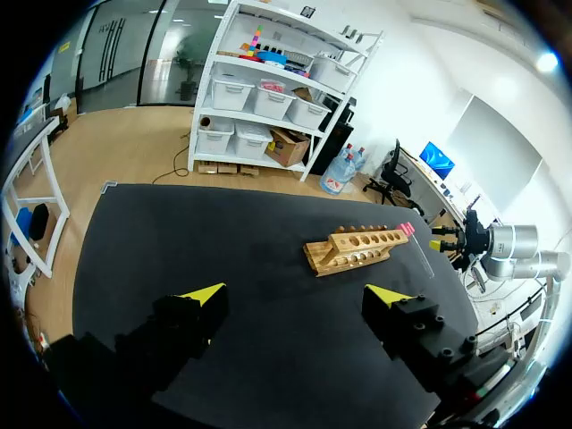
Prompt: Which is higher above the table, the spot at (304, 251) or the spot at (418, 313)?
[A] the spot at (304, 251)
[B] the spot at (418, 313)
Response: B

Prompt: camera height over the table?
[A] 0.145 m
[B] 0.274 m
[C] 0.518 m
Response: B

